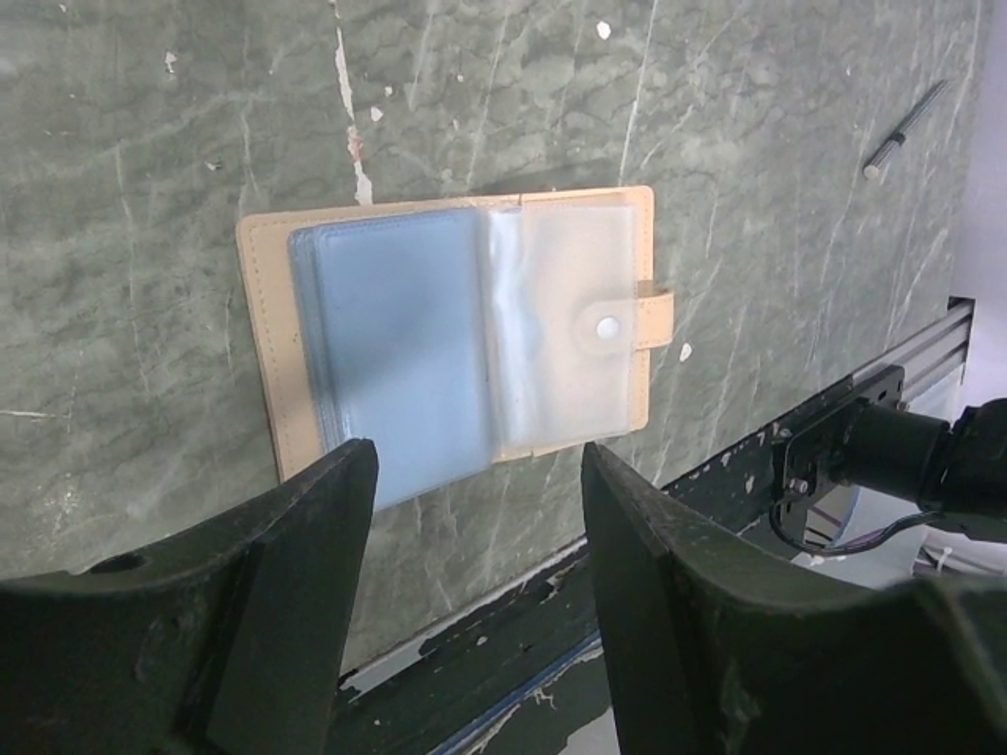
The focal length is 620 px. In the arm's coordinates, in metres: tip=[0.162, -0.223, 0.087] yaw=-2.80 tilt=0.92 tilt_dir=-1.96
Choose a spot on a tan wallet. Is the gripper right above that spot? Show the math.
Tan wallet: at (263, 235)
Going straight down, the gripper lands at: (370, 403)
Error right in the image ≈ -0.026 m
Error up in the image ≈ 0.054 m
Image right, in the arm's axes = (cos(yaw), sin(yaw)) = (cos(-2.80), sin(-2.80)) = (-0.942, -0.335)
Image up, in the arm's axes = (-sin(yaw), cos(yaw)) = (0.335, -0.942)
Move = error right · image right + error up · image up = -0.026 · (-0.942, -0.335) + 0.054 · (0.335, -0.942) = (0.043, -0.042) m
New position = tip + move = (0.162, -0.223) + (0.043, -0.042) = (0.205, -0.265) m
Distance to move = √(0.043² + (-0.042)²) = 0.060 m
Lined up (within 0.02 m)? 0.060 ≥ 0.02, so no
